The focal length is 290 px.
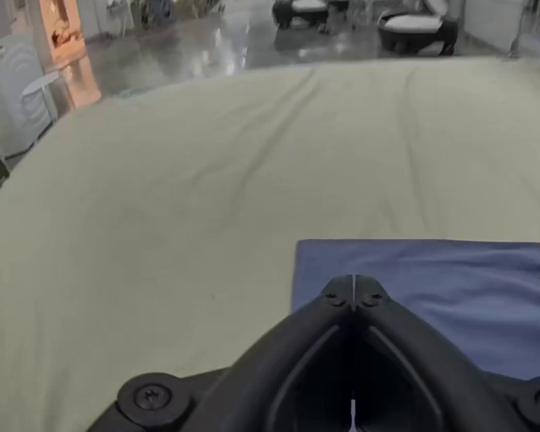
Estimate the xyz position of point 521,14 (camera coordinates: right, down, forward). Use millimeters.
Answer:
(2121, -1715, 1430)

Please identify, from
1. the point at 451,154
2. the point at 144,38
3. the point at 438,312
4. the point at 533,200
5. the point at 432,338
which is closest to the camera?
the point at 432,338

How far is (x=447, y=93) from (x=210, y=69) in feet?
8.43

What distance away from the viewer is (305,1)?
9.718 ft

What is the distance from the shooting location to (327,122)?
1.731 ft

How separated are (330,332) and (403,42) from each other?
2596mm

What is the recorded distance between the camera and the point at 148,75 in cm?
289.0

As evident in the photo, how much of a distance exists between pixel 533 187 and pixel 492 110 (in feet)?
0.89

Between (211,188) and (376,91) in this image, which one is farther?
(376,91)

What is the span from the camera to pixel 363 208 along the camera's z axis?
14.12 inches

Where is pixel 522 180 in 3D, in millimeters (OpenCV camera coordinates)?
(371, -35, 323)

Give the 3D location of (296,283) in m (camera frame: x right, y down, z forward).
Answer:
(0.025, 0.070, 0.302)

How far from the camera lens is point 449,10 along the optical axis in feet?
7.98

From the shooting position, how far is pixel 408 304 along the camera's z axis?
0.26m

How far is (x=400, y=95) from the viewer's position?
577 millimetres

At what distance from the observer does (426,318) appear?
240mm

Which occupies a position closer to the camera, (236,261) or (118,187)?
(236,261)

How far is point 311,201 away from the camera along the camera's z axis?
386 mm

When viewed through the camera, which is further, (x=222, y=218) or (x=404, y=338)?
(x=222, y=218)

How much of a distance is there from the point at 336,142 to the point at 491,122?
1.089ft

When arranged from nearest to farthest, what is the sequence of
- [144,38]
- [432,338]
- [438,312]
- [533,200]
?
[432,338]
[438,312]
[533,200]
[144,38]

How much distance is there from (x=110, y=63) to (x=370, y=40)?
389.9 cm

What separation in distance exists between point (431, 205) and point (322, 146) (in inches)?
8.19
